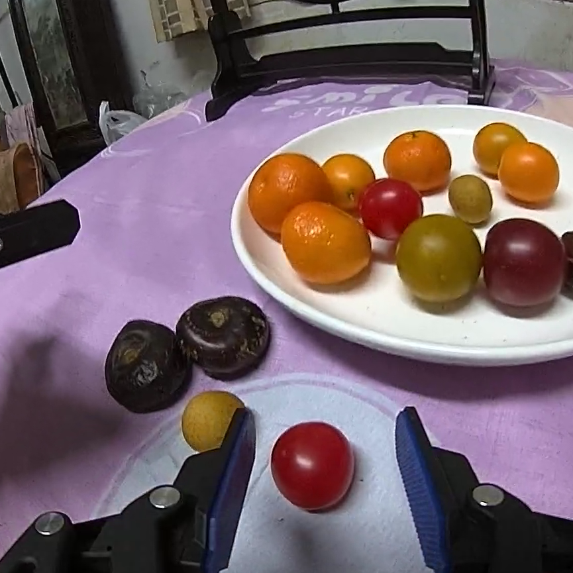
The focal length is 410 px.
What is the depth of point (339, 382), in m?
0.167
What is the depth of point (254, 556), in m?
0.122
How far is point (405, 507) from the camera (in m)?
0.127
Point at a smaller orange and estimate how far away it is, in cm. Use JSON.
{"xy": [350, 175], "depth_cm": 21.9}
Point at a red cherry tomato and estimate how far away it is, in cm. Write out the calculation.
Pixel: (313, 464)
Opposite edges: (271, 466), (354, 466)
Size in the image = 354 − 271 = 83 px
Real size ≈ 2.7 cm
Depth = focal length × real size ÷ size in the image = 410 × 2.7 ÷ 83 = 13.3 cm
